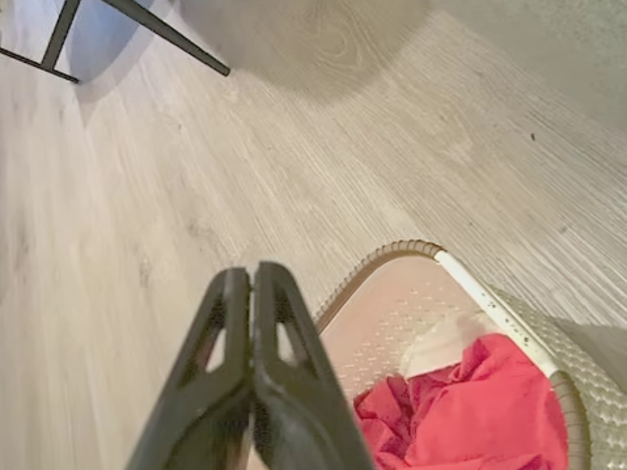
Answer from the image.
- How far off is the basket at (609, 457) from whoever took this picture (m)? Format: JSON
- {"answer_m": 0.37}
